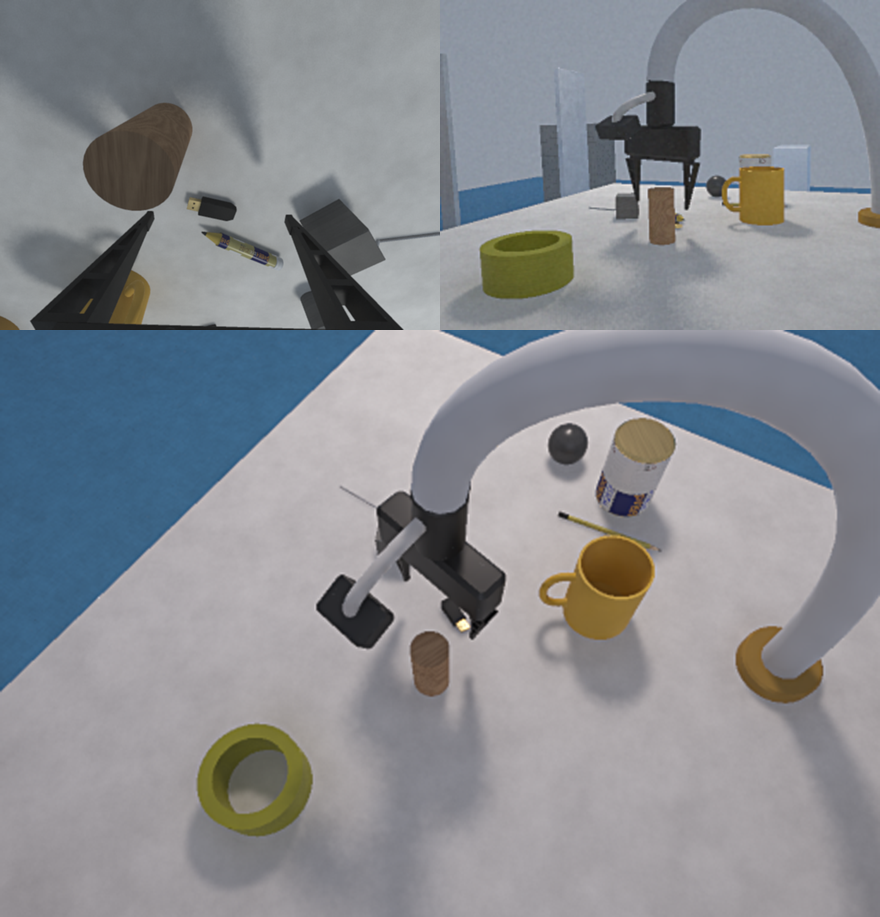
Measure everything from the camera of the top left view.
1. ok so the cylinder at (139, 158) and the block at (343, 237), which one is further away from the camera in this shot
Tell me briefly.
I'd go with the block.
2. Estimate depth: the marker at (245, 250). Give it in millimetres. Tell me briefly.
Around 216 mm.
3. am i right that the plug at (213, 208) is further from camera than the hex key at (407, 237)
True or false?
False.
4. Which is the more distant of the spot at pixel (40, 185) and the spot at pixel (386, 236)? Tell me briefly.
The spot at pixel (386, 236) is deeper.
